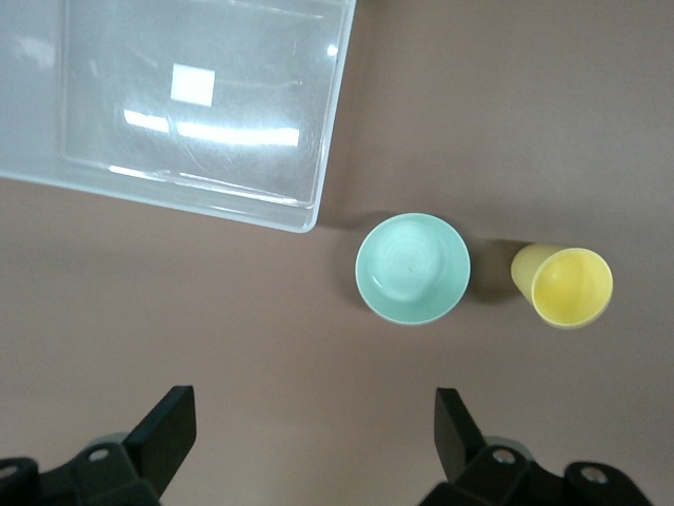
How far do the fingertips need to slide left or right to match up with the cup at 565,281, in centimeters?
It's 25.7 cm right.
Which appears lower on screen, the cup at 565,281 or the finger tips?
The finger tips are lower in the 2D image.
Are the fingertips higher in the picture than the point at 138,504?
Yes.
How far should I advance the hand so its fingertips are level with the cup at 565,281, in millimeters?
Still 284 mm.
